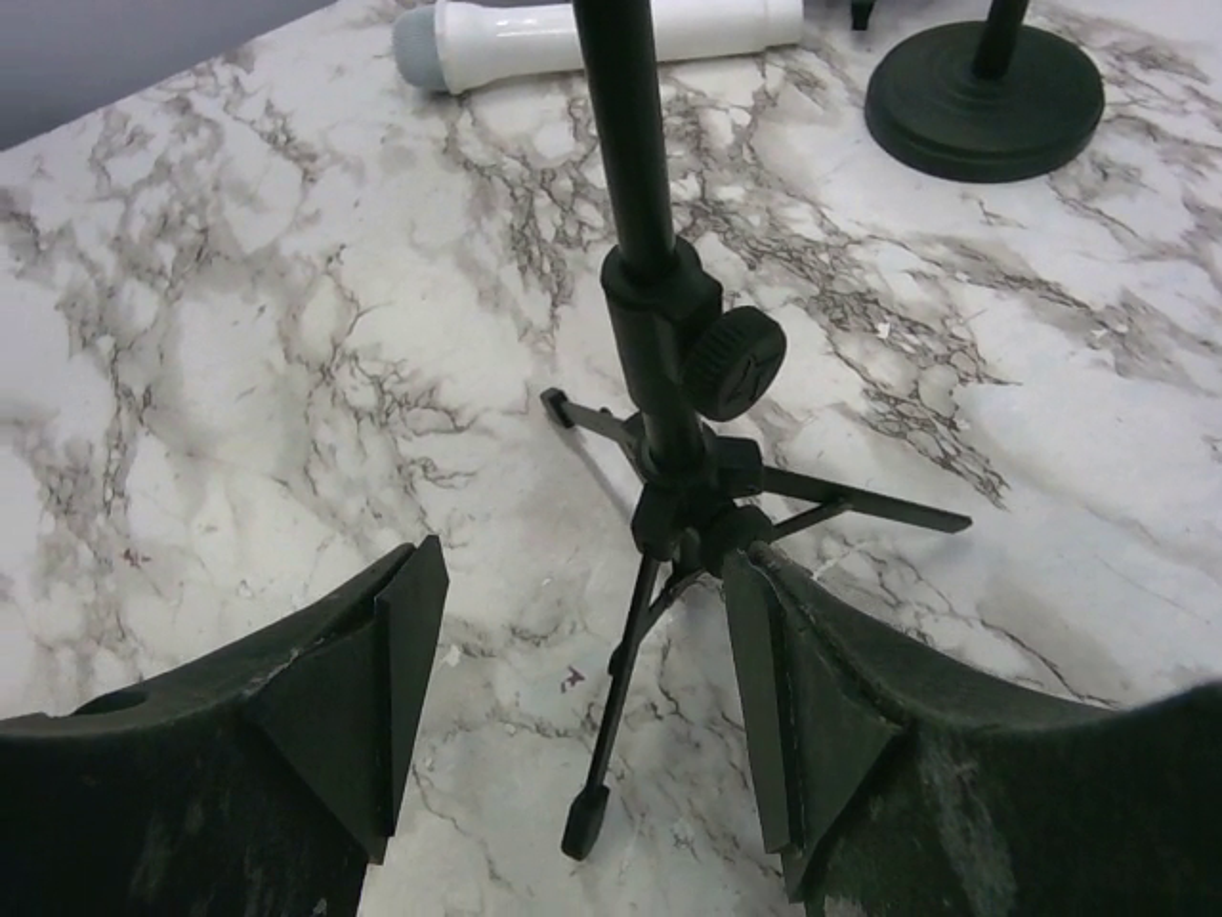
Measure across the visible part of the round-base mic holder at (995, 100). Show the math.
True size ~ 11.2 cm
Edge pixels: (882, 145), (1090, 57)
Size in pixels = sqrt((1090 - 882)**2 + (145 - 57)**2) = 226 px
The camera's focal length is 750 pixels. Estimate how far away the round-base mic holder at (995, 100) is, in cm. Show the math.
Depth = focal length * true size / size in pixels = 750 * 11.2 / 226 = 37.2 cm
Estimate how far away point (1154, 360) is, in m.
0.298
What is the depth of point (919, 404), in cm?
30.2
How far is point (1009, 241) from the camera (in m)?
0.338
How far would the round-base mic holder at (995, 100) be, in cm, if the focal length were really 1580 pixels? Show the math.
Depth = focal length * true size / size in pixels = 1580 * 11.2 / 226 = 78.3 cm
